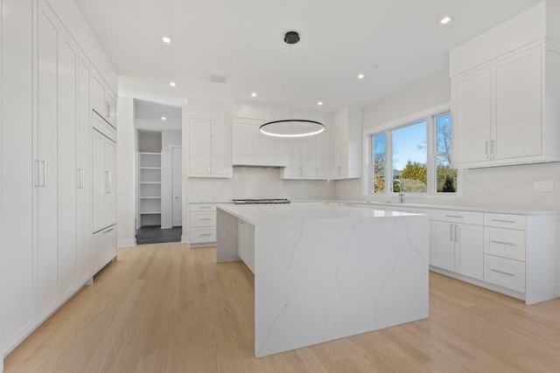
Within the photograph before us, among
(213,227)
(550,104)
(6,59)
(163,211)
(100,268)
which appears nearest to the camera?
(6,59)

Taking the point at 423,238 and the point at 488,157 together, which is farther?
the point at 488,157

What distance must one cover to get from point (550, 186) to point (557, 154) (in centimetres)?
33

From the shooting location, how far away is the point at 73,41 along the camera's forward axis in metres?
2.51

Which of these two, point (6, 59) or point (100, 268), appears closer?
point (6, 59)

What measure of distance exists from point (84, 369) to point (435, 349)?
215 cm

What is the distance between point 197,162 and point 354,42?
137 inches

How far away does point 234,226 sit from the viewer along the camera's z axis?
4.03m

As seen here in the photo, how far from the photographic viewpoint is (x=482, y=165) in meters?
3.03

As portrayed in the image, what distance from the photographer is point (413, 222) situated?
2.09 metres

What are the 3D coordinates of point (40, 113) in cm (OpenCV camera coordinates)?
(-176, -54, 194)

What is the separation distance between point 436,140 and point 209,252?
4148mm

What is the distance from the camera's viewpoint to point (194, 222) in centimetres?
495

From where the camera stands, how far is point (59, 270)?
2.22 meters

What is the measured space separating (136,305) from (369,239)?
215 centimetres

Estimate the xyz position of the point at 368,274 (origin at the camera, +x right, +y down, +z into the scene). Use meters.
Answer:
(0.65, 0.65, 1.94)

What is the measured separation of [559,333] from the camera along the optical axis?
1.93 meters

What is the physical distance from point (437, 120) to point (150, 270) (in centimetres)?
472

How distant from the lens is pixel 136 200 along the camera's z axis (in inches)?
305

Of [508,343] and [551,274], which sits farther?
[551,274]

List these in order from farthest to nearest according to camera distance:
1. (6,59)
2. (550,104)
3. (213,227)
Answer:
(213,227) > (550,104) > (6,59)

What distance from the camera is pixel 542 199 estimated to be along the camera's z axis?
274cm

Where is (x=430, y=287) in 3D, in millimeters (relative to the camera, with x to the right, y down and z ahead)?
(1642, 1104, 2867)
